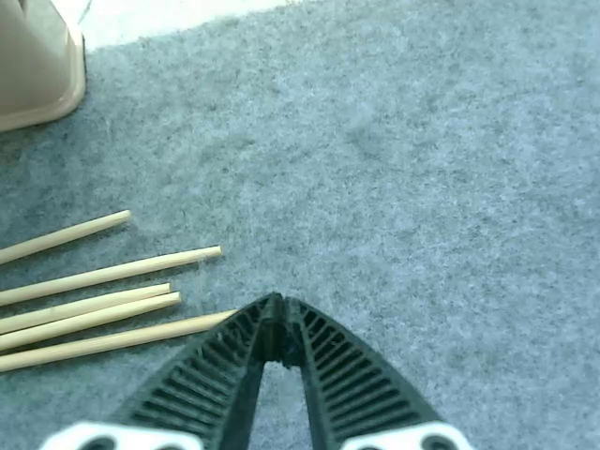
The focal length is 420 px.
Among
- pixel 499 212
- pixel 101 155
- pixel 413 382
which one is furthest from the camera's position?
pixel 101 155

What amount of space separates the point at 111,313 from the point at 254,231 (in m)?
0.064

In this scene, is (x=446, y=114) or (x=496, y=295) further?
(x=446, y=114)

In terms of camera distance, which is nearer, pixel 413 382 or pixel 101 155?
pixel 413 382

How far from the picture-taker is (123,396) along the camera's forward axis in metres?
0.157

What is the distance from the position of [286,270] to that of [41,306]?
0.326 ft

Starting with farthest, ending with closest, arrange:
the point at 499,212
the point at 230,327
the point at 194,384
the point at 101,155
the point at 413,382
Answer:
the point at 101,155 → the point at 499,212 → the point at 413,382 → the point at 230,327 → the point at 194,384

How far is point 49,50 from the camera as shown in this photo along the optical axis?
0.195 metres

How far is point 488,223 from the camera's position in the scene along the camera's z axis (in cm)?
17.8

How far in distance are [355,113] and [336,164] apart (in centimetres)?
3.0

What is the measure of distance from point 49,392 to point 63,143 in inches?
4.51

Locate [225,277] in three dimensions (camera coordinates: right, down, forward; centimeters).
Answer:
(-3.5, 2.2, 17.3)

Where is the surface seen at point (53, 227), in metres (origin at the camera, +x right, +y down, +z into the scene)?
(-0.113, 0.001, 0.186)

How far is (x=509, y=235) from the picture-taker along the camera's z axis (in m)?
0.176

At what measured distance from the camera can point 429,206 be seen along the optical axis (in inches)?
7.20

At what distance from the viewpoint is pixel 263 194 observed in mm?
189

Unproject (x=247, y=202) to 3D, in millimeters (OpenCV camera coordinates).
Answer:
(-28, -10, 188)

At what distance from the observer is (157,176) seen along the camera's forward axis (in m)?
0.195

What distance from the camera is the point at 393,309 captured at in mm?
165

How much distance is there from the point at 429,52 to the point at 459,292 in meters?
0.127

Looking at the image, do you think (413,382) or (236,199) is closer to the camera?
(413,382)

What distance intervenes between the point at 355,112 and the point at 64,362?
164 millimetres

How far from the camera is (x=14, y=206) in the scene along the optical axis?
192mm
